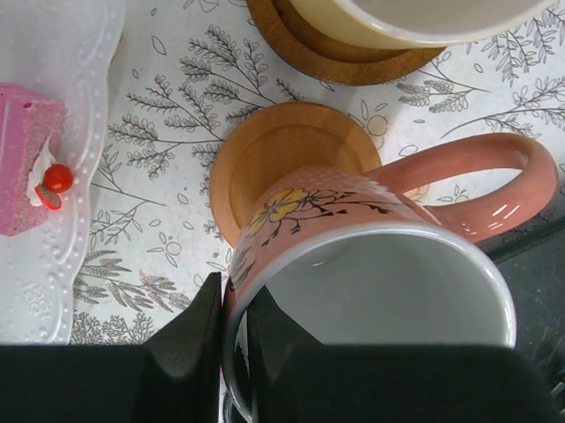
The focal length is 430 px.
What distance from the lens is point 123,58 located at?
0.204 metres

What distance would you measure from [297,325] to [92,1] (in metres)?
0.165

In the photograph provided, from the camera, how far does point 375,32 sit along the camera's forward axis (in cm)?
10.8

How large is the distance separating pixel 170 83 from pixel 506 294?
0.169 metres

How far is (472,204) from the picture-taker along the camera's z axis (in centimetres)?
13.4

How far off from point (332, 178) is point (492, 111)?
0.123 meters

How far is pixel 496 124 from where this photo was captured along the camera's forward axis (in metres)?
0.229

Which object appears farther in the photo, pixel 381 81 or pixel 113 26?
pixel 381 81

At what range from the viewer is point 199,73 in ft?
0.685

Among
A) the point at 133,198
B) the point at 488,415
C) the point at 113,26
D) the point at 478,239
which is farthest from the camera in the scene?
the point at 133,198

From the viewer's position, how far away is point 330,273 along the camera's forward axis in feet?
0.594

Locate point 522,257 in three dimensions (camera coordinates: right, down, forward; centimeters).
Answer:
(13.4, 2.6, 25.4)

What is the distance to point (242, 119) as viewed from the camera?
21.7 centimetres

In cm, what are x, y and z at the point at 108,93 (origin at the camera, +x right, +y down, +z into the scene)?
(-8.6, -5.8, 20.8)

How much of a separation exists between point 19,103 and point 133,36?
0.062 meters

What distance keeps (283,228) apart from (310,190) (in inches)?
0.97

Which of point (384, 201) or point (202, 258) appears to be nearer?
point (384, 201)

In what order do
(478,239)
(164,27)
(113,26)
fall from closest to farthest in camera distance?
1. (478,239)
2. (113,26)
3. (164,27)

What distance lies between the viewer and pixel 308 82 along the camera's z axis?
21.5 cm

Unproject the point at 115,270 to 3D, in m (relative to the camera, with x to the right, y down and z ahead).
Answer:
(-0.095, 0.033, 0.236)

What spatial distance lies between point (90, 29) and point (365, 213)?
15.3 cm

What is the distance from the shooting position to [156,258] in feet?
0.775
